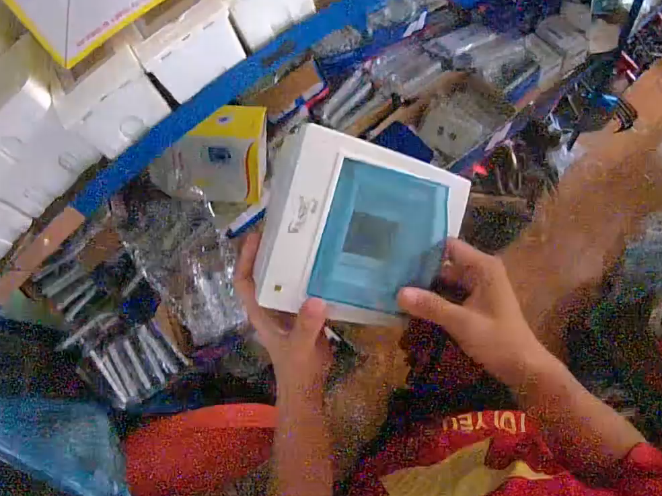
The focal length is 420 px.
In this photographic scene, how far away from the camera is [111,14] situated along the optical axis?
0.215m

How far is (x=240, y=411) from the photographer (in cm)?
72.6

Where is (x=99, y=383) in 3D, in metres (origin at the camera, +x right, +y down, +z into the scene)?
(-0.464, 0.280, 0.708)

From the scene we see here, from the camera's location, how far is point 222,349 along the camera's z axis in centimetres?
75.4

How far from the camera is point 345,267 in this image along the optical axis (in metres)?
0.327

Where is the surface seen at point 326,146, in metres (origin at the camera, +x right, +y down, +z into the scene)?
(-0.003, -0.074, 0.297)

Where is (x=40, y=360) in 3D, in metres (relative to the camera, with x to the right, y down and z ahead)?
(-0.593, 0.242, 0.671)

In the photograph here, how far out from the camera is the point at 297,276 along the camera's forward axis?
30.9 centimetres

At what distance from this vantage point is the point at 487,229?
4.575 ft

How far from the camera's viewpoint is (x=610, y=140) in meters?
1.388

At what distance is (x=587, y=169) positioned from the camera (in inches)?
55.30

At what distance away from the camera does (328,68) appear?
0.767 meters
